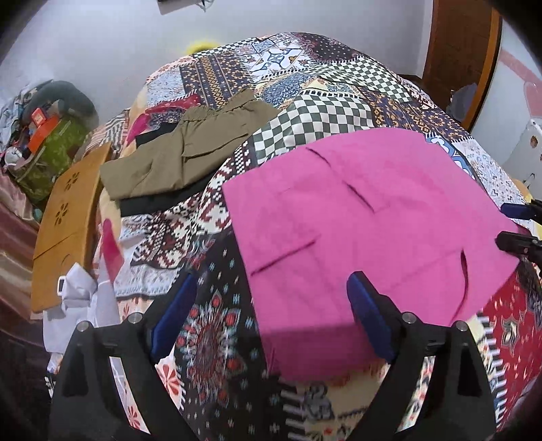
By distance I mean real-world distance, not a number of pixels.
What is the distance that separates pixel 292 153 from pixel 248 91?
253 mm

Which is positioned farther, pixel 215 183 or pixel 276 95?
pixel 276 95

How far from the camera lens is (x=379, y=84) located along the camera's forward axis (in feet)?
1.271

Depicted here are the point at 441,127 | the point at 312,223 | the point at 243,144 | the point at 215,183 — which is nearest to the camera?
the point at 312,223

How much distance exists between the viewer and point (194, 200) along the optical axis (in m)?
0.289

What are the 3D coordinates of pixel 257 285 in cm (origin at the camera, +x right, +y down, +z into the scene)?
(-0.9, 4.2, 13.1)

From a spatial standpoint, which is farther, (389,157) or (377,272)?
(389,157)

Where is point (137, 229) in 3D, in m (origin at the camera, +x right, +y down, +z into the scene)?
(-0.205, 0.015, 0.274)

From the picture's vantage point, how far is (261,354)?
0.379 ft

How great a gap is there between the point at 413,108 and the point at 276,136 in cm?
36.8

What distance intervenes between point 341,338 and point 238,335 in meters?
0.073

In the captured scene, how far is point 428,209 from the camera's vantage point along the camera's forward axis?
13.1 centimetres

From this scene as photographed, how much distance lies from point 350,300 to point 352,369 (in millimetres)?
41

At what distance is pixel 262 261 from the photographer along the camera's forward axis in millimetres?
138

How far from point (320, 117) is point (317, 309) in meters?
0.246

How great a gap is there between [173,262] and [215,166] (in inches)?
6.07

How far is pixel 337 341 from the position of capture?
9.3 cm

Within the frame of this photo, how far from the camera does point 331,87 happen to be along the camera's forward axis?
0.301 metres

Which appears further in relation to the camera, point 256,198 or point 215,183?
point 215,183

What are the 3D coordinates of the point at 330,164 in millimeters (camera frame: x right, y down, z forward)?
(53, -51, 178)

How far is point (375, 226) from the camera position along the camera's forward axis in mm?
130

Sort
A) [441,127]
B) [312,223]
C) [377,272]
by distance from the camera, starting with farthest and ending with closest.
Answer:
[441,127], [312,223], [377,272]

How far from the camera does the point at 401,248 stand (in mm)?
116
